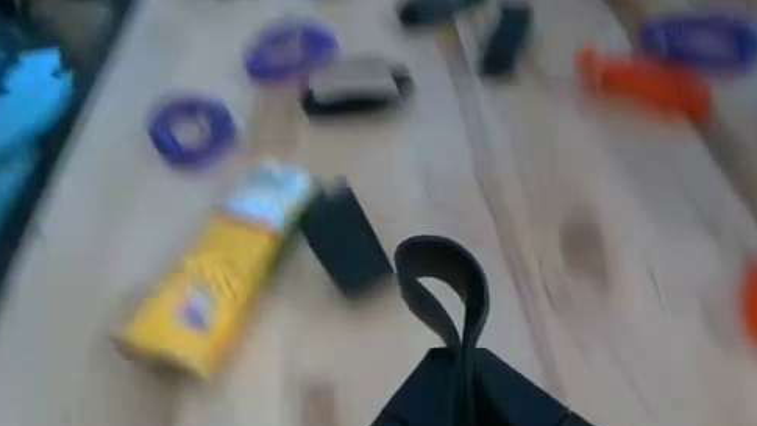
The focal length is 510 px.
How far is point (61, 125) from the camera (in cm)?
29.7
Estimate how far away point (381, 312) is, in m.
0.190
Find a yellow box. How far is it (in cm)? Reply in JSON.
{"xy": [214, 287], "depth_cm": 18.6}
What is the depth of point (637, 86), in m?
0.231
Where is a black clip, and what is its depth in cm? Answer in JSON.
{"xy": [348, 237], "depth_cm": 18.3}
